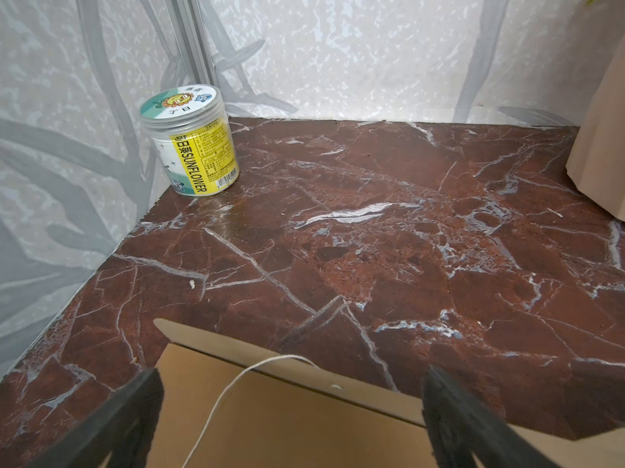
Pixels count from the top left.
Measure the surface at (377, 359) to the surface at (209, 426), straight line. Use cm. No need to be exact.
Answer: 11 cm
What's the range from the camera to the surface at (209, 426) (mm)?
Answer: 147 mm
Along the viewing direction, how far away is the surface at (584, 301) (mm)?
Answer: 197 mm
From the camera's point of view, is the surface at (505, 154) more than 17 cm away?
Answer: Yes
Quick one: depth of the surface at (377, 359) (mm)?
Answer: 173 mm
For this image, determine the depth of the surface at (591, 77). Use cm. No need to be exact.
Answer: 35 cm
